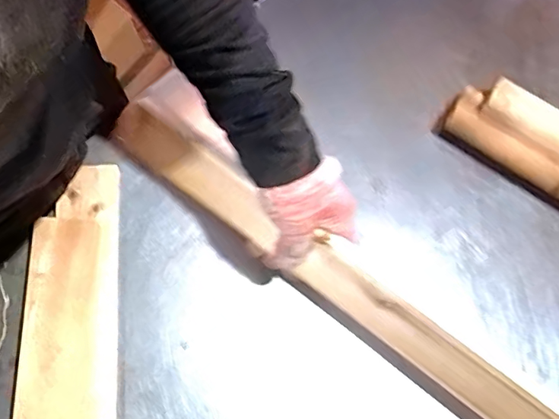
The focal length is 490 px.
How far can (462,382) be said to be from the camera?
42.2 centimetres

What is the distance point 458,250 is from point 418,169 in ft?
0.302

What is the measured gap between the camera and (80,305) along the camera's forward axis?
1.330 ft

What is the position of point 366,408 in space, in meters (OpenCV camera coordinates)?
(0.075, 0.182, 0.450)

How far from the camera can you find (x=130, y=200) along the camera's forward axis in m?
0.479

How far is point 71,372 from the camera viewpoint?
38.4 centimetres

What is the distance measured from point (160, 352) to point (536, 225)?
1.296 ft

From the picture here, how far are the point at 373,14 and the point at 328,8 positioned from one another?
56 millimetres

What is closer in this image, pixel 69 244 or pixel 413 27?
pixel 69 244

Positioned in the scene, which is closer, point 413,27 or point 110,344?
point 110,344

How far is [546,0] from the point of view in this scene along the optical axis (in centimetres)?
66.9

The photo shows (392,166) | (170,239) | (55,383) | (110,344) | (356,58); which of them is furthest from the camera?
(356,58)

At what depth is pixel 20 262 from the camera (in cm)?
43.6

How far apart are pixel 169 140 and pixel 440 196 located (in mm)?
284

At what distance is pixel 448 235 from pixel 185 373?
0.295 meters

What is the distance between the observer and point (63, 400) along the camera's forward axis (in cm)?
37.4

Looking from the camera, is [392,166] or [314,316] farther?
[392,166]

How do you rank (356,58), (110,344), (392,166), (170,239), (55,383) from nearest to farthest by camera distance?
(55,383), (110,344), (170,239), (392,166), (356,58)

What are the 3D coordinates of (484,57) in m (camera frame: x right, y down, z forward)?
(0.224, -0.170, 0.622)

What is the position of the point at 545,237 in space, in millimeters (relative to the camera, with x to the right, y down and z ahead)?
(257, 31, 538)

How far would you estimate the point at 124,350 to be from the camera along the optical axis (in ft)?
1.388

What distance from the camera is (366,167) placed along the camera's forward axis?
53.6 centimetres

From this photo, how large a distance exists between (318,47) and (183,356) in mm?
381
